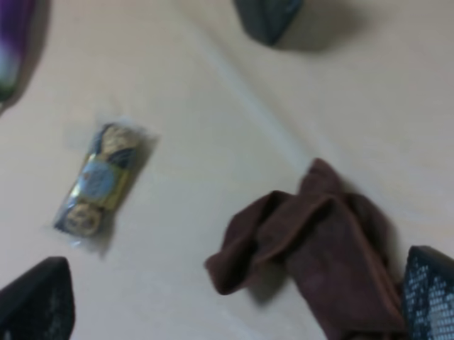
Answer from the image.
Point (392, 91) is 0.000 meters above the table.
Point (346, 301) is 0.065 meters above the table.
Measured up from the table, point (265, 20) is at 0.045 meters.
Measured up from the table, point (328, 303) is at 0.057 meters.
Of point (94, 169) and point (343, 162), point (94, 169) is higher.
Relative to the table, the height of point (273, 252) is 0.051 meters.
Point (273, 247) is 0.050 meters above the table.
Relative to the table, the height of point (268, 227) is 0.044 meters.
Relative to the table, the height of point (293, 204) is 0.057 meters.
